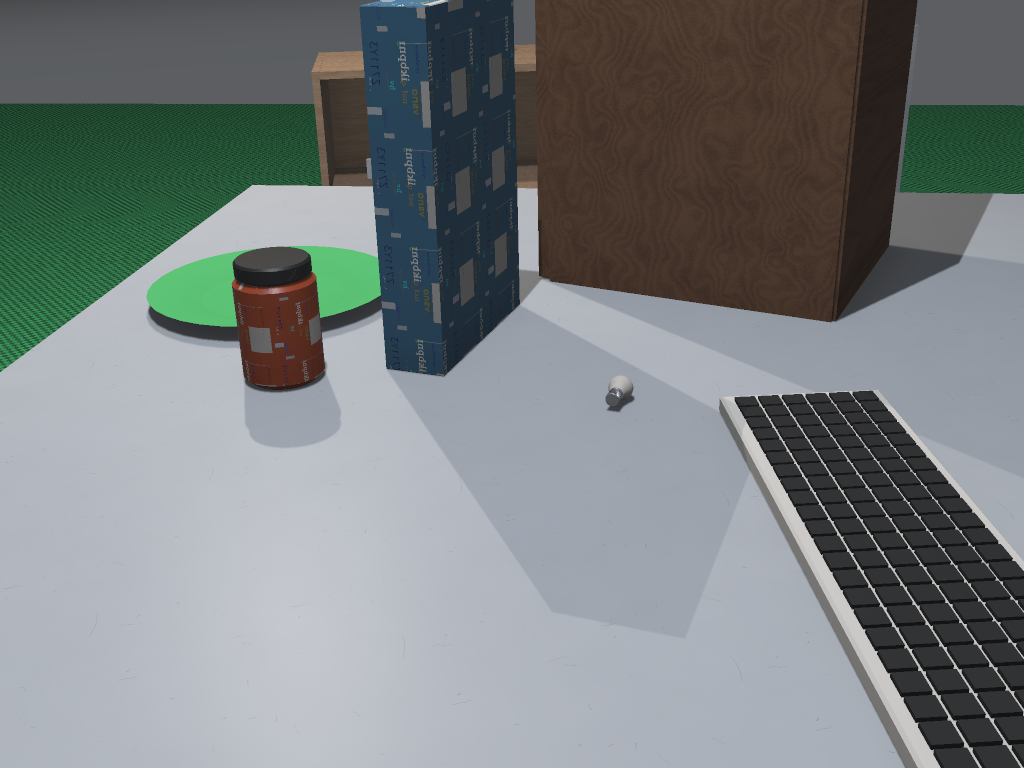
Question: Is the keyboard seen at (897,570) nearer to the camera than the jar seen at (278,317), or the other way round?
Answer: It looks like the keyboard is nearer.

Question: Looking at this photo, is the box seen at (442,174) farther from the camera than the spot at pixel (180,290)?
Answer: No

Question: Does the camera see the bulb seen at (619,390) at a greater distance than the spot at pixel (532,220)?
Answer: No

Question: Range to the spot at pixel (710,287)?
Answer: Close to 113.6 centimeters.

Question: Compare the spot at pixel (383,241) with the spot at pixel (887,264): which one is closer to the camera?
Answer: The spot at pixel (383,241) is closest.

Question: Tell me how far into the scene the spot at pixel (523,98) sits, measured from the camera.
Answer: Looks like 229.1 centimeters.

